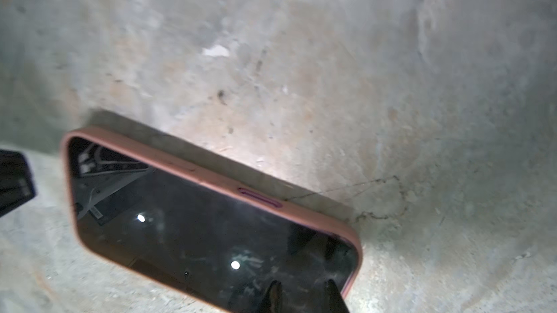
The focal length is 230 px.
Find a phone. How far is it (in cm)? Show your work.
Location: (196, 241)
Endpoints: (65, 176), (347, 293)
Apparent size = √((347 - 65)² + (293 - 176)²) = 305 px
Physical size ≈ 15.1 cm
Distance from the camera = focal length · physical size / apparent size = 230 · 15.1 / 305 = 11.4 cm
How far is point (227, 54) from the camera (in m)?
0.092
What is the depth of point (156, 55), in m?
0.097
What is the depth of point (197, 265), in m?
0.122
